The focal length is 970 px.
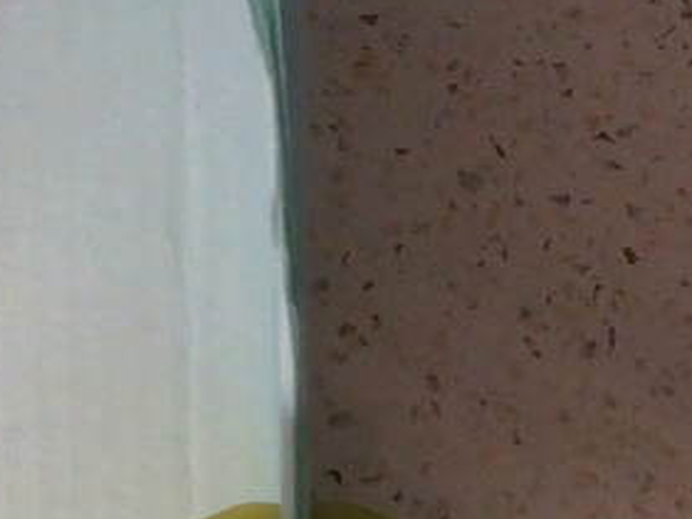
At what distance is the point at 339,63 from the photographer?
160 mm

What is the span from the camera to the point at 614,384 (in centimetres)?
15.2

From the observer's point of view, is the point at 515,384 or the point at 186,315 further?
the point at 515,384

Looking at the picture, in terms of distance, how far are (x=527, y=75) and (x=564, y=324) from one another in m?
0.04

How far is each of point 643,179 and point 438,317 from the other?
0.135 ft

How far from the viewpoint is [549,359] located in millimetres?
152

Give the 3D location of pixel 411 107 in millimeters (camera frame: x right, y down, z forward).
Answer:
(11, -25, 160)

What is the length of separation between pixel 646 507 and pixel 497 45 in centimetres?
7.6

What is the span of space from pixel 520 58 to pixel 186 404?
8.2 centimetres

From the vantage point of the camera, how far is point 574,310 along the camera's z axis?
0.15 metres

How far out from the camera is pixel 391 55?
6.35 inches

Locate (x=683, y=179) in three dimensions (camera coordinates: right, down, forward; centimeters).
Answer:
(5.5, -1.3, 16.0)

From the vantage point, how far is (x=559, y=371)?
15.2cm

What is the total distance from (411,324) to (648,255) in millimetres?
40

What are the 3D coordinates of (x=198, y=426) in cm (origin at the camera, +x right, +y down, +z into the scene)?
(-1.9, 2.1, 12.4)

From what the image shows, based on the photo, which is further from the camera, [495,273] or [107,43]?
[495,273]

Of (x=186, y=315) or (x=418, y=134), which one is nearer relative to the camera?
(x=186, y=315)

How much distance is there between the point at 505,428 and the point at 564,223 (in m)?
0.03

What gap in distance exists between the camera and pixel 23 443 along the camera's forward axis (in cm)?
12.6

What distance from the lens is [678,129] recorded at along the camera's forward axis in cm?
16.2

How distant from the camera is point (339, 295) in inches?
5.99
